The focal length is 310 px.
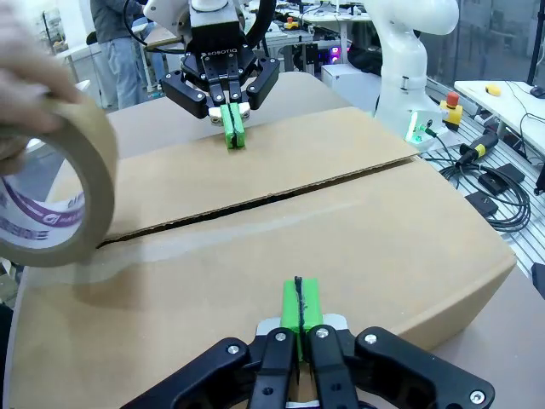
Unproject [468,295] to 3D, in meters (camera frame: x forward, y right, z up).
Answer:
(0.156, 0.121, -0.054)

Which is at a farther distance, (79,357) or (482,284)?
(482,284)

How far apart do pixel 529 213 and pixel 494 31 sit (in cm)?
286.0

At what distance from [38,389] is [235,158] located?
239 mm

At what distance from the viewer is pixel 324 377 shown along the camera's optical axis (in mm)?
77

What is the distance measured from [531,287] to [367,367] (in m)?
0.309

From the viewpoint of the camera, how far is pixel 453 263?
0.173 metres

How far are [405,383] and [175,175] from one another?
0.233 meters

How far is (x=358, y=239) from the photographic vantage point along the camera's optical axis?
195 millimetres

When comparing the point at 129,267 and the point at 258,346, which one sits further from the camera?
the point at 129,267

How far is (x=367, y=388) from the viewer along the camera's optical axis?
9.2 cm

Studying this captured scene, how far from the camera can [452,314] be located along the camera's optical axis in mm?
169

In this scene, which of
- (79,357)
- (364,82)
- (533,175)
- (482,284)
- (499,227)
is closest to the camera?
(79,357)

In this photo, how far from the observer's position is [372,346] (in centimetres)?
8.8

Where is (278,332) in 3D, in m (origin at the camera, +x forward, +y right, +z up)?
(0.103, 0.003, -0.044)

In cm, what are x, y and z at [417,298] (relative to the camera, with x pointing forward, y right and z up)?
(16.0, 8.5, -5.3)

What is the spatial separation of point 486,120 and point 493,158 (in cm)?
50.7

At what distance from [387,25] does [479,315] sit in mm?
618

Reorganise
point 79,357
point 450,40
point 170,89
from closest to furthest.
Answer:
point 79,357
point 170,89
point 450,40

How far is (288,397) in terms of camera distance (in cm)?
7.6

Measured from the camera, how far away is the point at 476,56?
2.413 m

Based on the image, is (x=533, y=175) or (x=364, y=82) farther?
(x=364, y=82)

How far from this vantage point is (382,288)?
168 mm
